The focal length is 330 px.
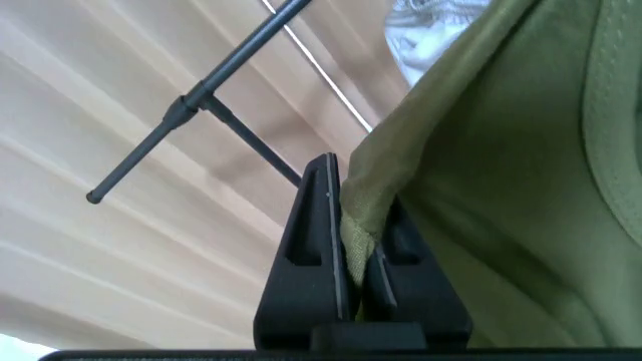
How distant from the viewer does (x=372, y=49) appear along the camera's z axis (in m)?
0.778

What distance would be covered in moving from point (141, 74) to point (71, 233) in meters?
0.547

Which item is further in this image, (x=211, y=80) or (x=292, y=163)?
(x=292, y=163)

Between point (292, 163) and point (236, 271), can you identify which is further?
point (236, 271)

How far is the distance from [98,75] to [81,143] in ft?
0.626

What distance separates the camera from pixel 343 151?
3.056ft

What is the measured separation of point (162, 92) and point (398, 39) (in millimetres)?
530

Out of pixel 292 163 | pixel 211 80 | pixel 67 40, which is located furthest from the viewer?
pixel 292 163

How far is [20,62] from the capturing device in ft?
2.219

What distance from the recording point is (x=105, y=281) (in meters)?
1.048

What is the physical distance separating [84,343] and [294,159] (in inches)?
35.12

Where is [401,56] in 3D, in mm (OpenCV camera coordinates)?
(162, -234, 606)

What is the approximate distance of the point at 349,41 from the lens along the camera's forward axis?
0.745 m

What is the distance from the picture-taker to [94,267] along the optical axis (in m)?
1.016

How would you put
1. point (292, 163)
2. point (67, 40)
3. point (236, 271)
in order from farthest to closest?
point (236, 271), point (292, 163), point (67, 40)

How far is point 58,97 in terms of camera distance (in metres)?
0.727

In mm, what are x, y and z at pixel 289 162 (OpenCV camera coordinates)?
(-69, -54, 907)

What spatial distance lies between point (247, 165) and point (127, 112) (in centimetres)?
31.0

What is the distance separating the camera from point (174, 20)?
66.7 cm

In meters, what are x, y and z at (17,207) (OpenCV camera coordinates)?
(-0.787, 0.065, 0.870)

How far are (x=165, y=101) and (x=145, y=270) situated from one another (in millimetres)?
606

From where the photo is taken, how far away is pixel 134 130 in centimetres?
79.5

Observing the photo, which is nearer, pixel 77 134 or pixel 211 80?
pixel 211 80
